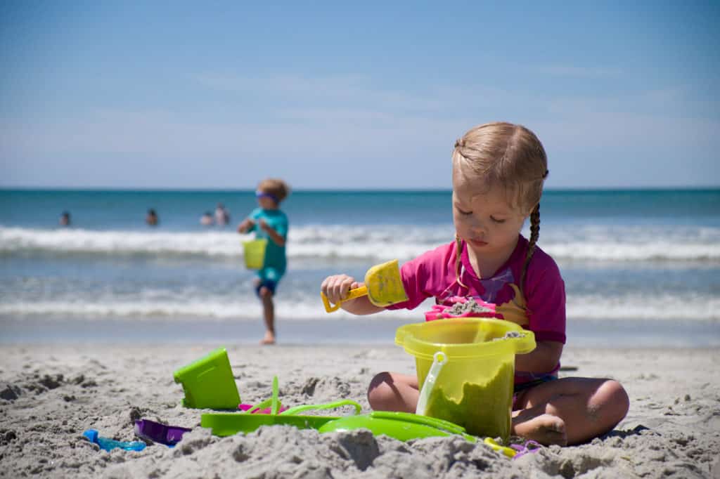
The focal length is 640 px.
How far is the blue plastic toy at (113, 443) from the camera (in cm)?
239.3
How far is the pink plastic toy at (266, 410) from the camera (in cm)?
290.8
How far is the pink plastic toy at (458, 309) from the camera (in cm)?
243.6
